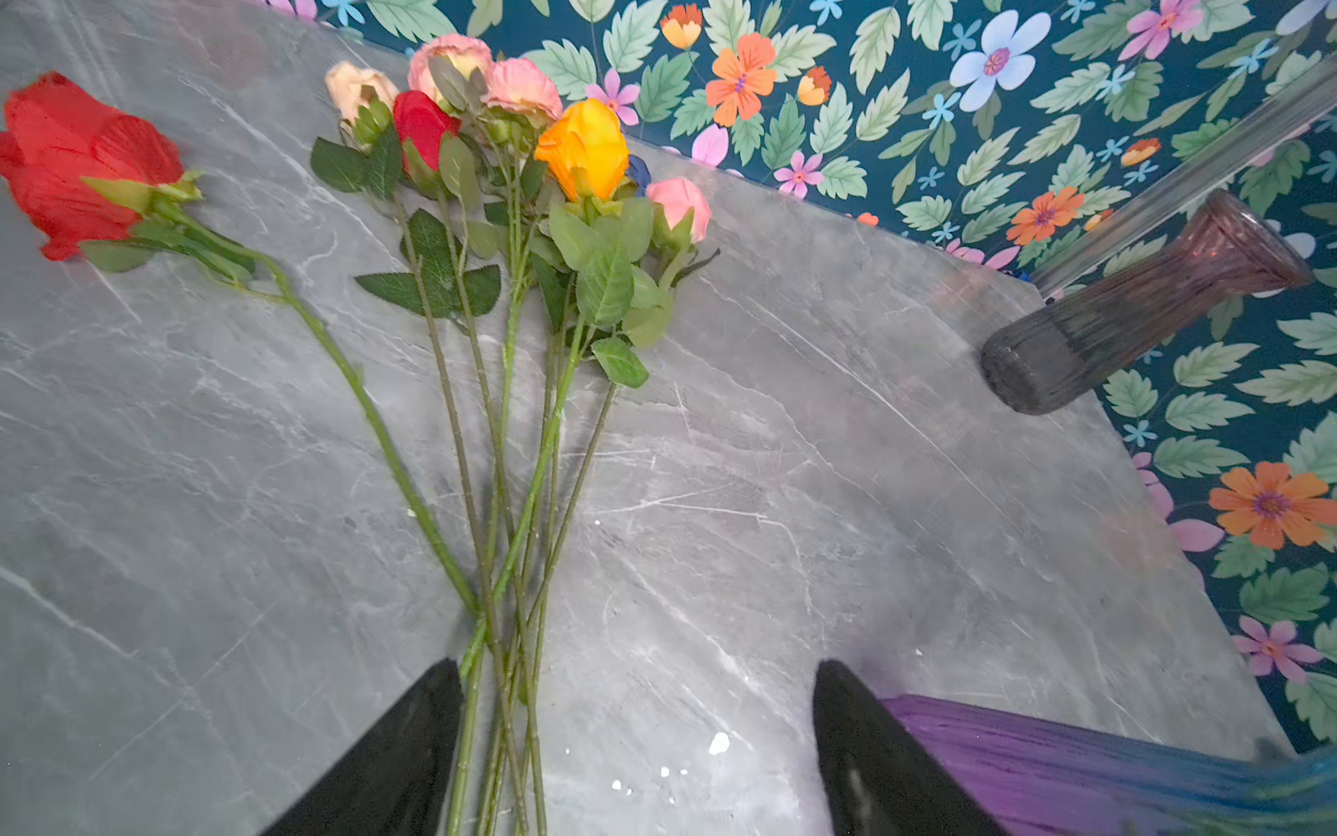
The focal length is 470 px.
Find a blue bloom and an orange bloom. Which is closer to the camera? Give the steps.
Blue bloom: at (1139, 433), depth ≈ 62.5 cm
Orange bloom: at (745, 79), depth ≈ 49.3 cm
Comparison: 49.3 < 62.5
Closer: orange bloom
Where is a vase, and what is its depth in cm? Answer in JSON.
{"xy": [1065, 346], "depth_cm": 47.9}
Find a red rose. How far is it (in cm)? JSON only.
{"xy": [141, 158], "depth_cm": 25.4}
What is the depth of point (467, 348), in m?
0.32
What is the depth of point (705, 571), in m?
0.31
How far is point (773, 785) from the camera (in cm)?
26.7
